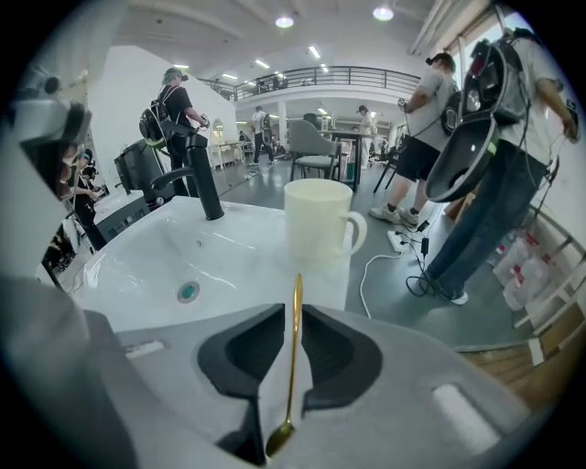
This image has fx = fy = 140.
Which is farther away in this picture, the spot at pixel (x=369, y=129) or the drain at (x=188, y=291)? The spot at pixel (x=369, y=129), I'd say.
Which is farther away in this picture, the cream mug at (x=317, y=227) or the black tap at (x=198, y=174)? The black tap, I'd say.
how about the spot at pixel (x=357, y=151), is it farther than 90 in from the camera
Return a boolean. False
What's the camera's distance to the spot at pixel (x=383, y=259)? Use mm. Roughly 830 mm.
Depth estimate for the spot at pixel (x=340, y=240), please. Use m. Depth: 0.17 m.
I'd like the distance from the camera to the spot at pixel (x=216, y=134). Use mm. Depth: 3230 mm.
